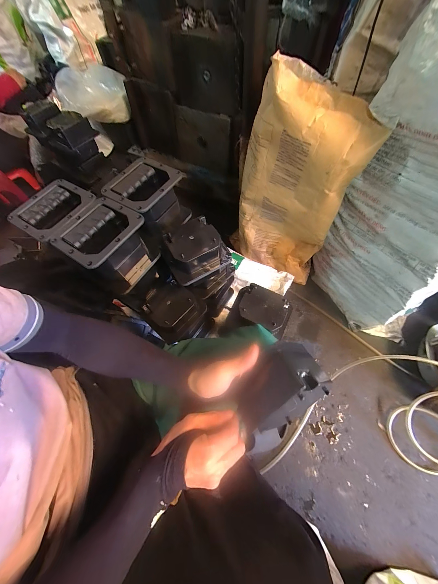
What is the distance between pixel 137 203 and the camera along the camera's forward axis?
17.90 inches

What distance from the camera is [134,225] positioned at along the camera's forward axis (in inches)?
16.58

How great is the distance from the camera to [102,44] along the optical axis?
1.41m

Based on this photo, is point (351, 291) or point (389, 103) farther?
point (351, 291)

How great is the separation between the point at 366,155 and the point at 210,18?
1097 mm

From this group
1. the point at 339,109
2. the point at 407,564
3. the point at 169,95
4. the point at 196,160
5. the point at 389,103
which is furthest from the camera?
the point at 196,160

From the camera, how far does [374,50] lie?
1.830 ft

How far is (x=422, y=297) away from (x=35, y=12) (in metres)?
2.93

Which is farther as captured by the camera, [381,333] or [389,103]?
[381,333]

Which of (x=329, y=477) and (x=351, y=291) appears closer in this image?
(x=329, y=477)

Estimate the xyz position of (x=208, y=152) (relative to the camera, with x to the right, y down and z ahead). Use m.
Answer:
(-0.060, -0.817, 1.232)

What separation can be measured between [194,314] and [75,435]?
13.35 inches

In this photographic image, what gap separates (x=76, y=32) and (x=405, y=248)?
256.4cm

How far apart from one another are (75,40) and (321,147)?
223.5 cm

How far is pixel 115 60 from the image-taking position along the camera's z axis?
127.9 centimetres

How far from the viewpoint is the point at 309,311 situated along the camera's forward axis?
36.18 inches

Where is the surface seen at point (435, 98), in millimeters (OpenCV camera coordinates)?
(390, -349, 380)

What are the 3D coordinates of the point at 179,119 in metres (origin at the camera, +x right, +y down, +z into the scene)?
(-0.215, -0.942, 1.148)

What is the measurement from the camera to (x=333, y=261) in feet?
2.66

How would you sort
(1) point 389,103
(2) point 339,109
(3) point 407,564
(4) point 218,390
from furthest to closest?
(3) point 407,564, (2) point 339,109, (1) point 389,103, (4) point 218,390

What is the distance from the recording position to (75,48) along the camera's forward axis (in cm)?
155.6

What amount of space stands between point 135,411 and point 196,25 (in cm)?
161.2

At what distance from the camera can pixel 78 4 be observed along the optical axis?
1.61 meters
